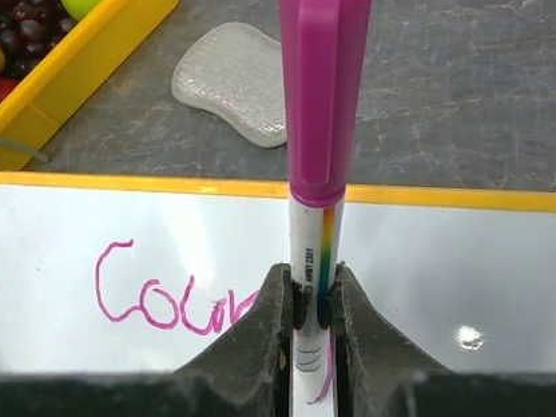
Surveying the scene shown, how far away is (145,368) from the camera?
0.228 m

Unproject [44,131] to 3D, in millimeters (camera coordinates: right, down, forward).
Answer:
(-216, -71, 504)

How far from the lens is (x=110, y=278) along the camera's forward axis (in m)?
0.229

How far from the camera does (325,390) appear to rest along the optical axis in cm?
18.7

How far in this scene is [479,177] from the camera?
34.9cm

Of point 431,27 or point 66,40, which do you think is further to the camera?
point 66,40

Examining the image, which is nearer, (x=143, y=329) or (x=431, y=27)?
(x=143, y=329)

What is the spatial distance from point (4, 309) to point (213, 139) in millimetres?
230

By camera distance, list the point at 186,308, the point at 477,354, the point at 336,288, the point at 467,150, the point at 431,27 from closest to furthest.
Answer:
the point at 336,288 < the point at 477,354 < the point at 186,308 < the point at 467,150 < the point at 431,27

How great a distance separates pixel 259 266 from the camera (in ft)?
0.640

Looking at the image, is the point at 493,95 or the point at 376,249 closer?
the point at 376,249

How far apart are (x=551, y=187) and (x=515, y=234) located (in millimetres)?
203

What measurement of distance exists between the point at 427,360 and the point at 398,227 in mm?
89

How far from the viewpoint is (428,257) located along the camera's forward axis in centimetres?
16.7

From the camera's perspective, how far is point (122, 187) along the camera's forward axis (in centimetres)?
22.0

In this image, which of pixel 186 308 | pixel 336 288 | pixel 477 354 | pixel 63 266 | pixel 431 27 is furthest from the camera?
pixel 431 27

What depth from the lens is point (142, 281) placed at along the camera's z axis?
221 mm

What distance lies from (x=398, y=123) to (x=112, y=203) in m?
0.238

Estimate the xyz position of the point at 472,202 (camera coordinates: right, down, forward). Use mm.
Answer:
(61, -2, 159)

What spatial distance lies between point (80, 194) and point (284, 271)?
0.124 m

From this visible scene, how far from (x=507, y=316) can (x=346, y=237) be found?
0.058 metres

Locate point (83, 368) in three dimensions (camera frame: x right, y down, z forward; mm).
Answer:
(-88, 73, 245)

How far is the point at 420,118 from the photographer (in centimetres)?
38.3
